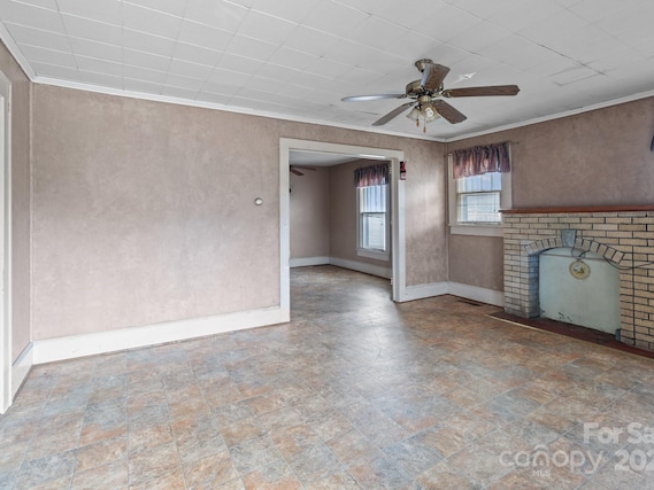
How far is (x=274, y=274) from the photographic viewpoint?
452cm

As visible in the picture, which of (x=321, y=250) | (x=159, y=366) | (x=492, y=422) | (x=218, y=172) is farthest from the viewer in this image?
(x=321, y=250)

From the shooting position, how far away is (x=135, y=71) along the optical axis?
3.21m

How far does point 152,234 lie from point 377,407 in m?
2.85

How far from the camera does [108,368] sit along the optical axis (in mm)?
3259

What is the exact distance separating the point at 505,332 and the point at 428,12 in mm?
3407

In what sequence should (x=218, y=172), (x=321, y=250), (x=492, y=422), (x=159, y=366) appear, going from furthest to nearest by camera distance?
(x=321, y=250) → (x=218, y=172) → (x=159, y=366) → (x=492, y=422)

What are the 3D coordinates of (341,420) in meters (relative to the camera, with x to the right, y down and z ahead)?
(0.10, 1.16, 2.37)

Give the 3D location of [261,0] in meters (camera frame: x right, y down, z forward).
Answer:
(-0.39, -1.47, 2.17)

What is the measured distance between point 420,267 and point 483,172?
1.73 meters

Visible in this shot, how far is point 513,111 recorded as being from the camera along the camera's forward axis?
4389 millimetres

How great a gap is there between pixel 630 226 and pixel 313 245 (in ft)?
23.0

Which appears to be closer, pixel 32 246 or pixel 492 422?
pixel 492 422

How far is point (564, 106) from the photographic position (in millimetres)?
4121

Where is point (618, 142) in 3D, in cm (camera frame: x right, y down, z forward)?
(320, -112, 387)

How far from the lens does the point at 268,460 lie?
200 centimetres

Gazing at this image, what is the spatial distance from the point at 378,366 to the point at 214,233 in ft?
7.63

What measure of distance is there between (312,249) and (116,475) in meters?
7.91

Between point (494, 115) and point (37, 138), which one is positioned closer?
point (37, 138)

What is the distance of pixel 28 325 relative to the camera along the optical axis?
330 cm

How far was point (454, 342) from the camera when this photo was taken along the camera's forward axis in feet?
12.4

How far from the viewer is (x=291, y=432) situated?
226cm
